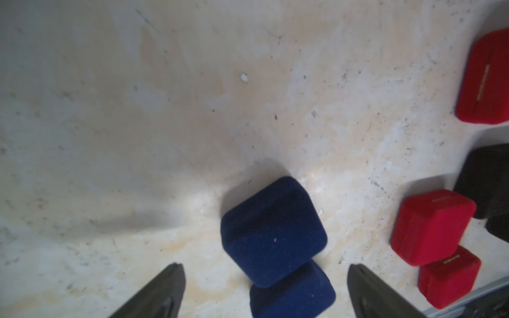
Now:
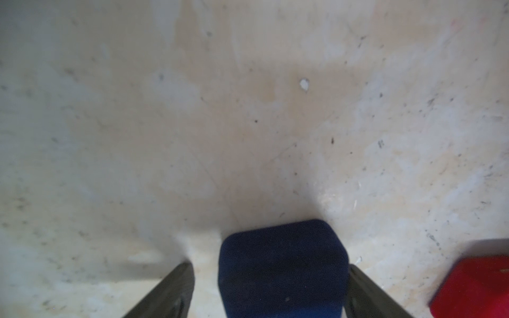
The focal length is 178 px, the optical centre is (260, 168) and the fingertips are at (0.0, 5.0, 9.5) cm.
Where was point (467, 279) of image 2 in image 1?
[409, 212]
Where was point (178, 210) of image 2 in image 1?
[166, 190]
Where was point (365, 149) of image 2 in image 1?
[303, 120]
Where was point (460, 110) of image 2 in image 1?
[368, 79]
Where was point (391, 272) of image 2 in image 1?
[351, 218]
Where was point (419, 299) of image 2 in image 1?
[381, 239]
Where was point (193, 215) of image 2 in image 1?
[179, 193]
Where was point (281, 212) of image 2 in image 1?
[248, 180]
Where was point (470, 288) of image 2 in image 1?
[412, 218]
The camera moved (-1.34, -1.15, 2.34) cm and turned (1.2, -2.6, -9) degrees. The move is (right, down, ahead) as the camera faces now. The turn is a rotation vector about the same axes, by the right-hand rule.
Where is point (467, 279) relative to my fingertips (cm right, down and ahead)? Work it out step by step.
In image 1: (409, 212)
Lens distortion: small
Without the rotation = (409, 212) rotated by (-1.2, 2.6, 9) degrees = (415, 242)
Parallax in x = 415 − 467 = -52 px
Pixels from centre = 415 − 260 = 155 px
Depth = (focal length × move right − pixels from centre × move ahead) ÷ parallax = (178 × (-1.34) − 155 × 2.34) ÷ (-52) = (-238.52 − 362.7) ÷ (-52) = -601.22 ÷ (-52) = 11.6 cm
Right of the camera ≈ 13.6 cm
Down from the camera ≈ 6.8 cm
From the fingertips = (right, down, depth) − fingertips = (13.6, 6.8, 11.6) − (0.0, 5.0, 9.5) = (13.6, 1.8, 2.1) cm
Between the fingers? no
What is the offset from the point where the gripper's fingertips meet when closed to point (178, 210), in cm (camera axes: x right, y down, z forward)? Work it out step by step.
In image 1: (166, 190)
Lens distortion: small
Without the rotation = (166, 190) rotated by (-1.2, 2.6, 9) degrees = (173, 179)
Parallax in y = 179 − 210 = -31 px
Pixels from centre = 179 − 168 = 11 px
Depth = (focal length × move down − pixels from centre × move ahead) ÷ parallax = (178 × (-1.15) − 11 × 2.34) ÷ (-31) = (-204.7 − 25.74) ÷ (-31) = -230.44 ÷ (-31) = 7.4 cm
Right of the camera ≈ -3.4 cm
Down from the camera ≈ 1.6 cm
From the fingertips = (right, down, depth) − fingertips = (-3.4, 1.6, 7.4) − (0.0, 5.0, 9.5) = (-3.4, -3.4, -2.1) cm
Between the fingers? no
